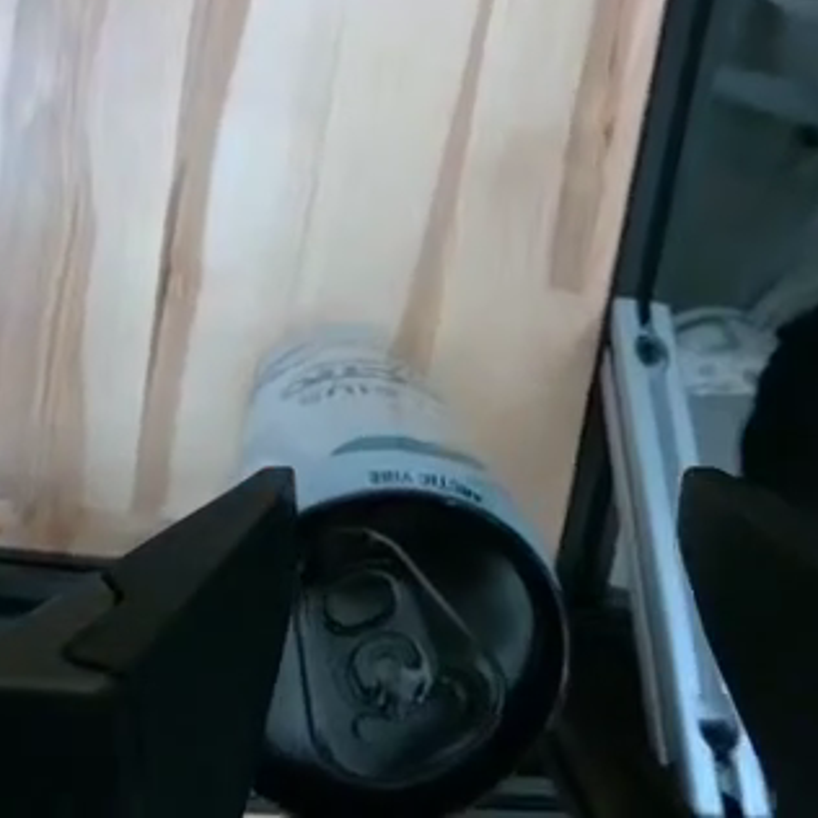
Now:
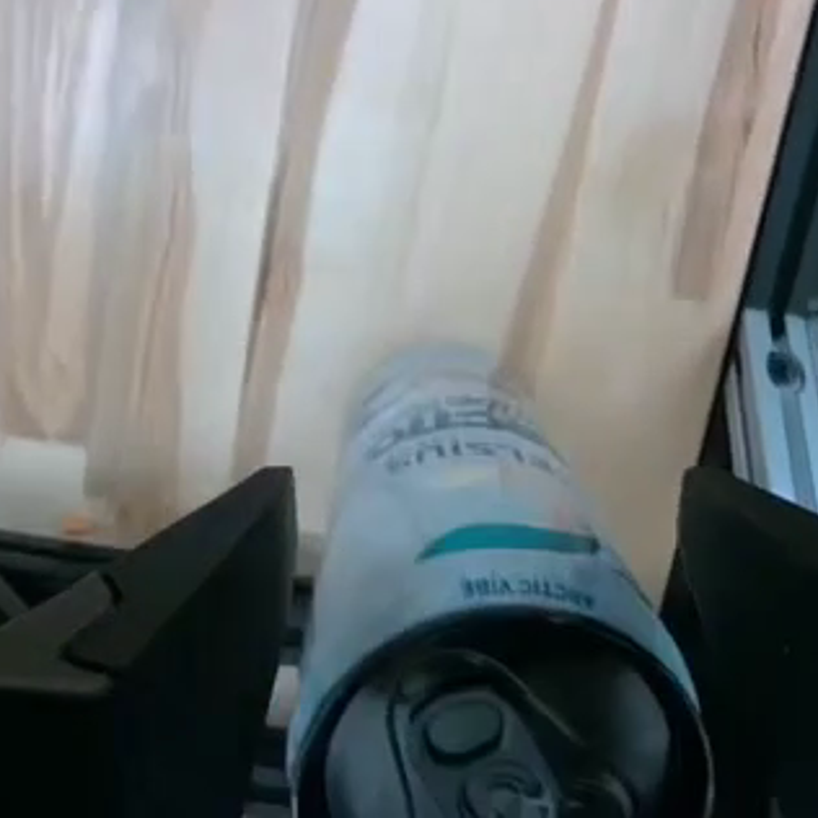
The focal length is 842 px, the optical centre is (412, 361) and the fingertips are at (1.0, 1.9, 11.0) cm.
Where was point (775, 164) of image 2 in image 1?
[635, 163]
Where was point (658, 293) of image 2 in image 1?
[536, 284]
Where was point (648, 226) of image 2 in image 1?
[524, 221]
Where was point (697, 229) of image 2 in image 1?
[568, 225]
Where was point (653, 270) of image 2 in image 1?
[531, 262]
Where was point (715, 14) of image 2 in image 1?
[576, 28]
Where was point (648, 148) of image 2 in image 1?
[521, 153]
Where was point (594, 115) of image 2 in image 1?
[471, 123]
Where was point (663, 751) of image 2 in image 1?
[528, 636]
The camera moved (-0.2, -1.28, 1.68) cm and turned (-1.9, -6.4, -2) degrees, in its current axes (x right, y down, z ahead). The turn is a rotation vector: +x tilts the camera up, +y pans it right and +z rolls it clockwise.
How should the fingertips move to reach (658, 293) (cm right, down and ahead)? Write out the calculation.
Same point in image 1: (536, 284)
Lens distortion: small
With the camera's turn undone = (536, 284) rotated by (1.9, 6.4, 2) degrees = (638, 260)
Parallax in y = 260 - 293 = -33 px
Pixels from centre = 260 - 361 = -101 px
Depth = (focal length × move down - pixels from centre × move ahead) / parallax = (842 × (-1.28) - (-101) × 1.68) / (-33) = (-1077.76 - (-169.68)) / (-33) = -908.08 / (-33) = 27.5 cm
Right of the camera = (x - centre x) × depth / focal length = (658 - 412) × 27.5 / 842 = 8.0 cm
Down from the camera = (y - centre y) × depth / focal length = (293 - 361) × 27.5 / 842 = -2.2 cm
From the fingertips = (right, down, depth) - fingertips = (8.0, -2.2, 27.5) - (1.0, 1.9, 11.0) = (7.0, -4.1, 16.5) cm
Between the fingers? no
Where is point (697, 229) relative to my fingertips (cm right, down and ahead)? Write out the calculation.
Same point in image 1: (568, 225)
Lens distortion: small
With the camera's turn undone = (568, 225) rotated by (1.9, 6.4, 2) degrees = (674, 199)
Parallax in y = 199 - 229 = -30 px
Pixels from centre = 199 - 361 = -162 px
Depth = (focal length × move down - pixels from centre × move ahead) / parallax = (842 × (-1.28) - (-162) × 1.68) / (-30) = (-1077.76 - (-272.16)) / (-30) = -805.6 / (-30) = 26.9 cm
Right of the camera = (x - centre x) × depth / focal length = (697 - 412) × 26.9 / 842 = 9.1 cm
Down from the camera = (y - centre y) × depth / focal length = (229 - 361) × 26.9 / 842 = -4.2 cm
From the fingertips = (right, down, depth) - fingertips = (9.1, -4.2, 26.9) - (1.0, 1.9, 11.0) = (8.1, -6.1, 15.9) cm
Between the fingers? no
